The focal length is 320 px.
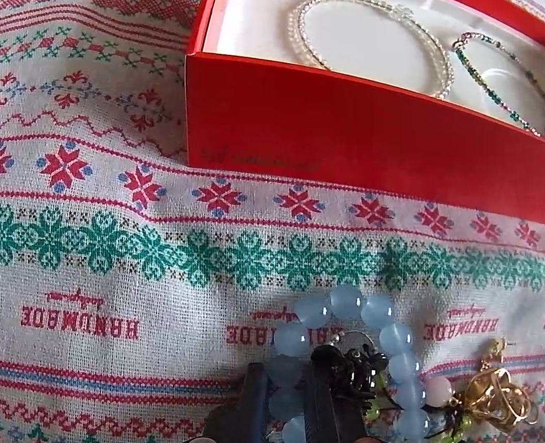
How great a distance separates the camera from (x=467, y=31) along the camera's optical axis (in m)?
0.146

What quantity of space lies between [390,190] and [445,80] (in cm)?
5.1

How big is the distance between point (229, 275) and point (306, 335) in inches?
1.27

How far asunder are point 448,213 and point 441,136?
0.176ft

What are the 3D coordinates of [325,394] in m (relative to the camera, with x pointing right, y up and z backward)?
(0.014, -0.047, -0.094)

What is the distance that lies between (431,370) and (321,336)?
45 mm

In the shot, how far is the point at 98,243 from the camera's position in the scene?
0.108 meters

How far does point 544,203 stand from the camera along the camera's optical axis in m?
0.141

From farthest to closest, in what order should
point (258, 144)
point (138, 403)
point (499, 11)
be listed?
point (499, 11) > point (258, 144) > point (138, 403)

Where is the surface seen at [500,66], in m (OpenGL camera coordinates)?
(0.105, 0.077, -0.144)

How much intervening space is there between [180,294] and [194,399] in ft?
0.112

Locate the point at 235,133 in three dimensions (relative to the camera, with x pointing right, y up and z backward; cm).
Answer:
(-1.2, 2.8, -11.7)

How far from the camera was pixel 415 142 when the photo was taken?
0.113 metres

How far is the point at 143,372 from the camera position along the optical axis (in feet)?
0.346

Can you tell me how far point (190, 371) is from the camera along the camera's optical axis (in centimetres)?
11.1

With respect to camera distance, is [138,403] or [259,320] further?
[259,320]

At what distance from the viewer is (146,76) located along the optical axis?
0.139 m

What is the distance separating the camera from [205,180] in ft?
0.445

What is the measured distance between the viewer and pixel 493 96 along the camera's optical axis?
0.413 ft

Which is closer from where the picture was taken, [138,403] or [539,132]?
[138,403]

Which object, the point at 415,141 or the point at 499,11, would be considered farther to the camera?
the point at 499,11

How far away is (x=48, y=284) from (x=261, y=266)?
0.234 ft

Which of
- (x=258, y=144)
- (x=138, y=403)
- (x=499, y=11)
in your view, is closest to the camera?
(x=138, y=403)
